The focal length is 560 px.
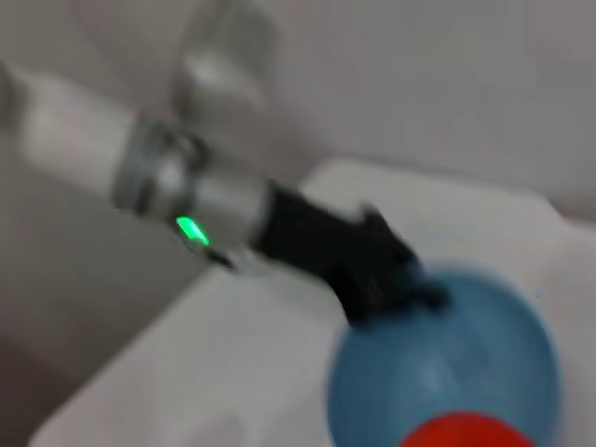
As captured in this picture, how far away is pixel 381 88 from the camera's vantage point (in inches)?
23.91

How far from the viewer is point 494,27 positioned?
44.7cm

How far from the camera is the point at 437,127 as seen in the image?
0.593 metres

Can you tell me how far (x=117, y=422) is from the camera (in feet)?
2.274

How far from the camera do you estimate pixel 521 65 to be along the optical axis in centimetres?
45.8

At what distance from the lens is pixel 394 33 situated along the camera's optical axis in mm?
530

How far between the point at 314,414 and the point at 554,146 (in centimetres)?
32.9

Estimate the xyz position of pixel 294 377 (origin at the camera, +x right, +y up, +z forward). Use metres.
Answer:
(-0.010, -0.160, 0.591)

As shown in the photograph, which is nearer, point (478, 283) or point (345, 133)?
point (478, 283)

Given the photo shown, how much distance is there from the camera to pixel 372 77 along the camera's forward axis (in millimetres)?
606

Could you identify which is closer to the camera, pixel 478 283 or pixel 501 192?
pixel 478 283

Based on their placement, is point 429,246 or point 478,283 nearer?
point 478,283

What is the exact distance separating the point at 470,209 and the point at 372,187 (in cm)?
17.1

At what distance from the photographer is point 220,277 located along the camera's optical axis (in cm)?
81.6

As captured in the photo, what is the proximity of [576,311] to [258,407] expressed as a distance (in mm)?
319

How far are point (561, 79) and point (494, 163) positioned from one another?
0.470ft

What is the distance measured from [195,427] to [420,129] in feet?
1.333

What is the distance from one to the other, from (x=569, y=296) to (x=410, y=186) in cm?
27.5

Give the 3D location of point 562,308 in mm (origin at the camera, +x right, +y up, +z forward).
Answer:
(217, -71, 480)

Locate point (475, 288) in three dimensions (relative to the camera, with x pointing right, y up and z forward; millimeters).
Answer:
(132, -49, 436)

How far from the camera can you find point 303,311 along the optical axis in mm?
661
